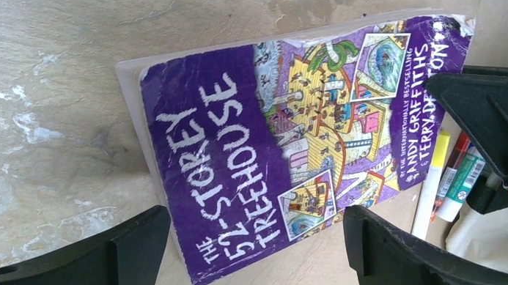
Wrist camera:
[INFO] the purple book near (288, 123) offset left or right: right by 1.4 centimeters
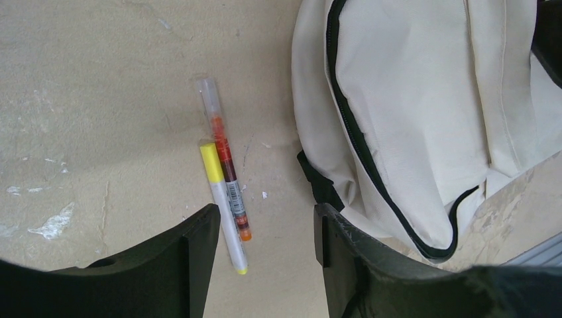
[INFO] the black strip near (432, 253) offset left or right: right by 14.4 centimeters
